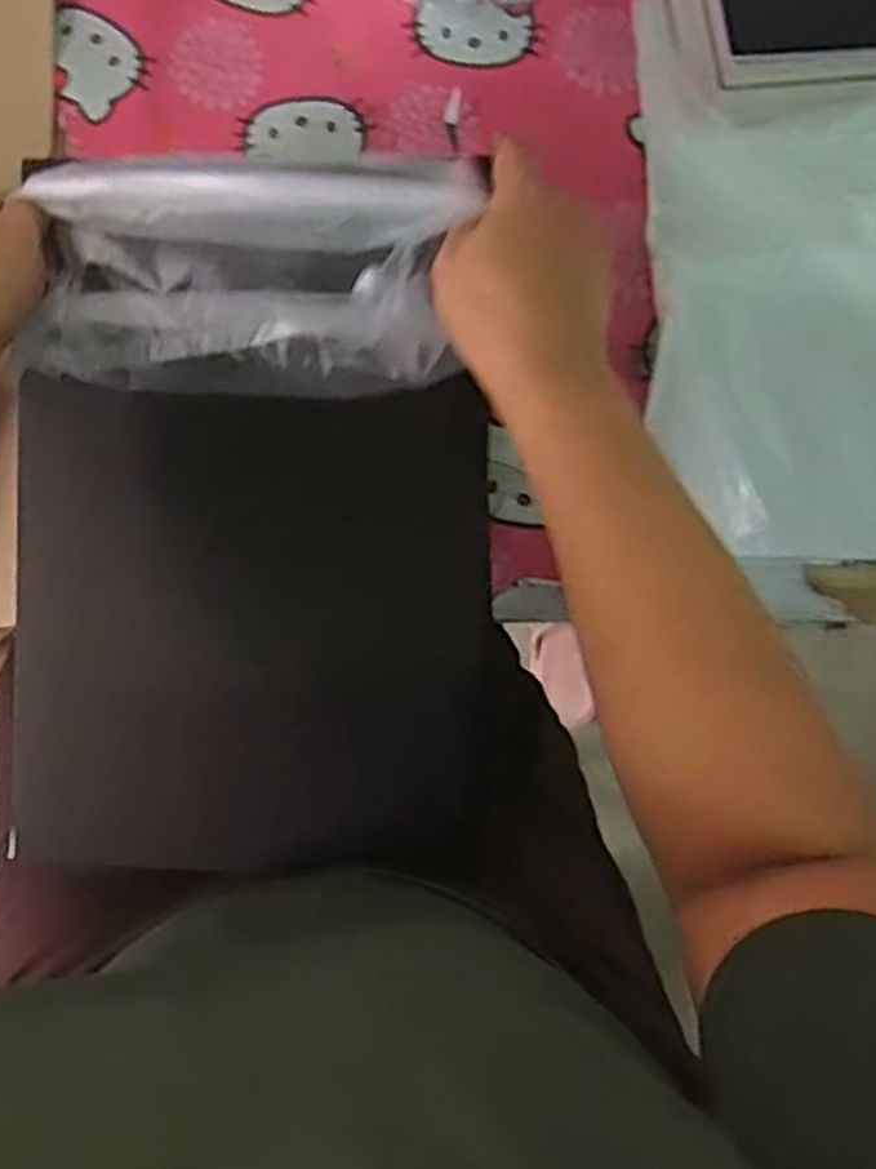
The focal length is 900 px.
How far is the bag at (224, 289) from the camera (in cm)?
43.6
